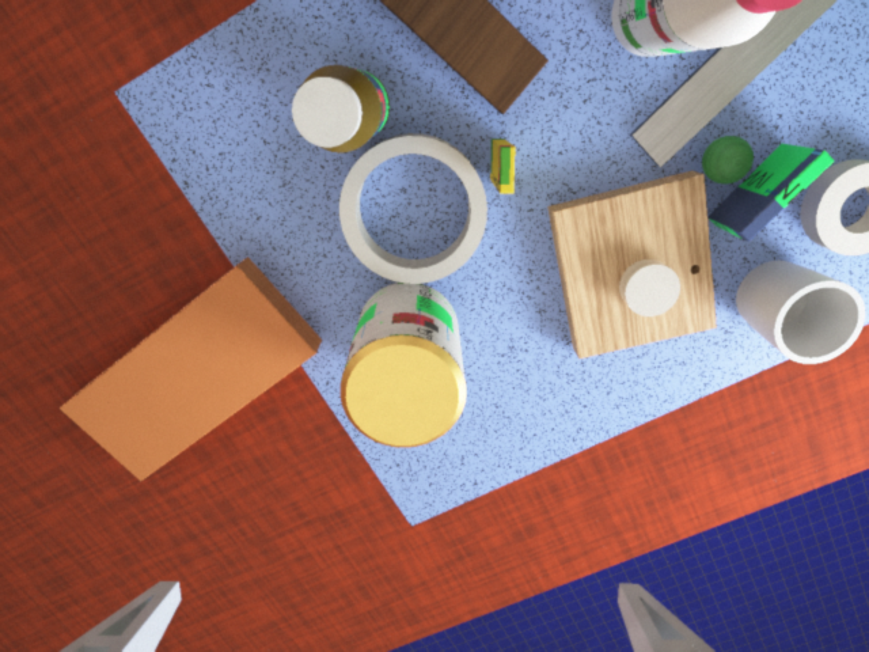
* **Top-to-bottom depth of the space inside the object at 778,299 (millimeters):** 51 millimeters
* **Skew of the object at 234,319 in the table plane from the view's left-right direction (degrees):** 37 degrees
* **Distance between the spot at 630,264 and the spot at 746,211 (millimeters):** 78 millimeters
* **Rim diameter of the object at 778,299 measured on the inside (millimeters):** 50 millimeters
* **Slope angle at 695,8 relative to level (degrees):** 67 degrees
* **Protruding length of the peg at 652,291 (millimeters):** 14 millimeters
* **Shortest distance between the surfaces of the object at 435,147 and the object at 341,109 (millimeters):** 6 millimeters
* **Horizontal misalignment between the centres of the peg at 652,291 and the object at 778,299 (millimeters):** 102 millimeters
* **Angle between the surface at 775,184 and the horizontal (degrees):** 90 degrees
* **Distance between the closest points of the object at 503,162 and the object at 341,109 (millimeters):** 69 millimeters
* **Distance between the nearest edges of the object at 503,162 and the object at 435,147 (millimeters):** 7 millimeters
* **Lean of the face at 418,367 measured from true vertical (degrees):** 90 degrees
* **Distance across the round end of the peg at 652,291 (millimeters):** 37 millimeters
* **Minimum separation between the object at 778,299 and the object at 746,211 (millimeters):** 43 millimeters
